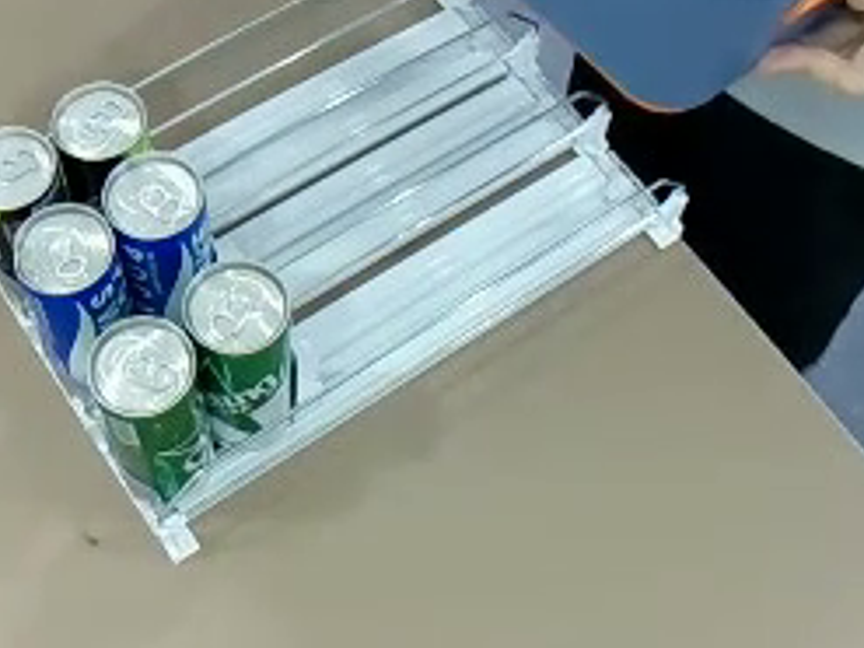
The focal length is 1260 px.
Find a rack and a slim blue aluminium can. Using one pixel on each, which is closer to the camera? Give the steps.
Rack: at (414, 180), depth: about 79.1 cm
Slim blue aluminium can: at (64, 250), depth: about 59.8 cm
Compare the depths: 59.8 < 79.1
Closer: slim blue aluminium can
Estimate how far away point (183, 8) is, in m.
0.839
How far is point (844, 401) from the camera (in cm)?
177.1
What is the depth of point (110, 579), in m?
0.679
